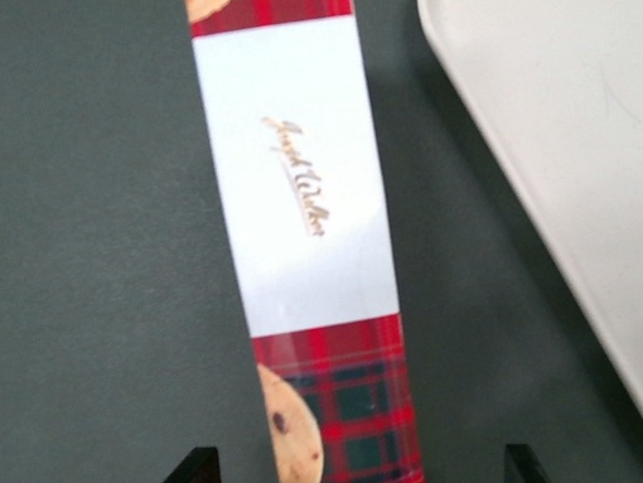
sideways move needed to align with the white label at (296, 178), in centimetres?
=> left by 1.0
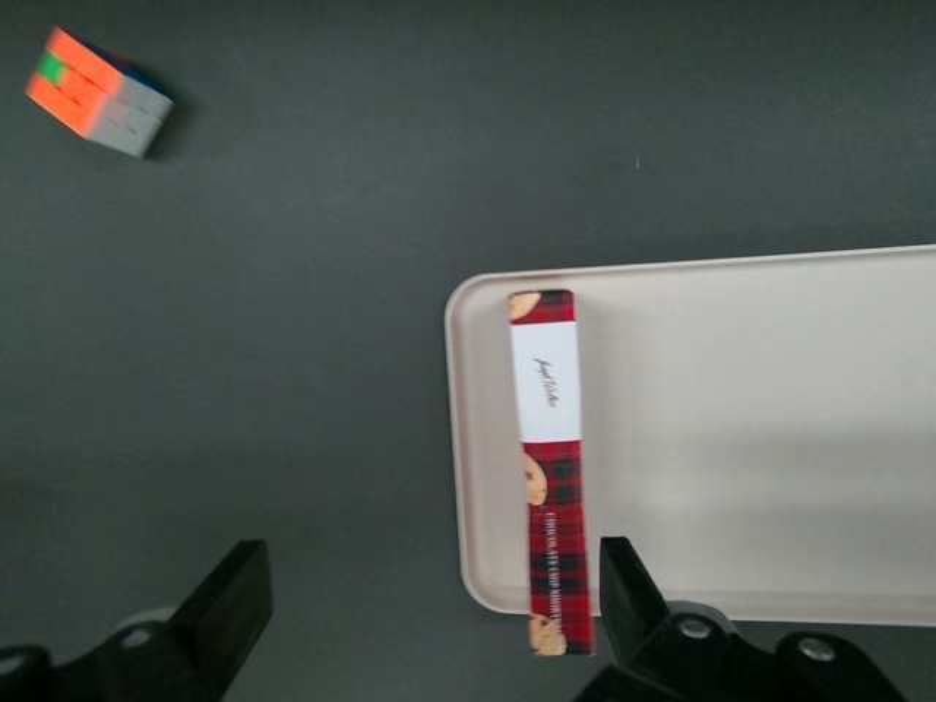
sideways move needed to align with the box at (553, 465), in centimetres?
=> right by 6.2
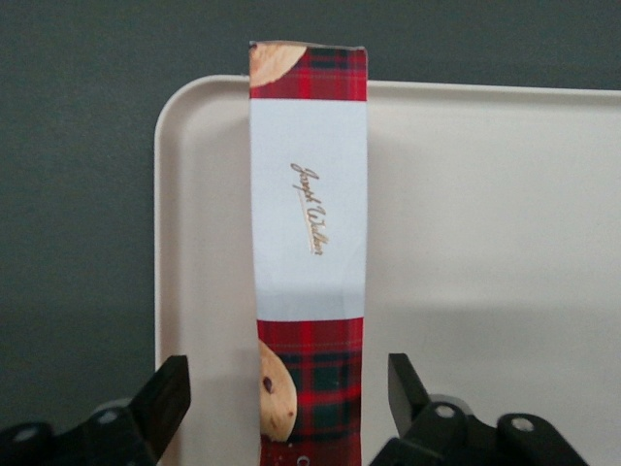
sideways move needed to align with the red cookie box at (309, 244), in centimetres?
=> right by 1.0
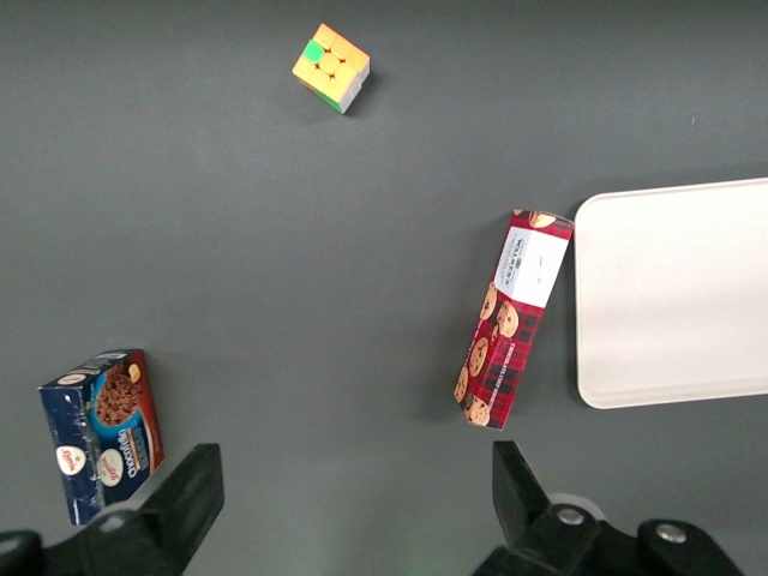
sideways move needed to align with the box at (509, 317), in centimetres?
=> right by 13.9
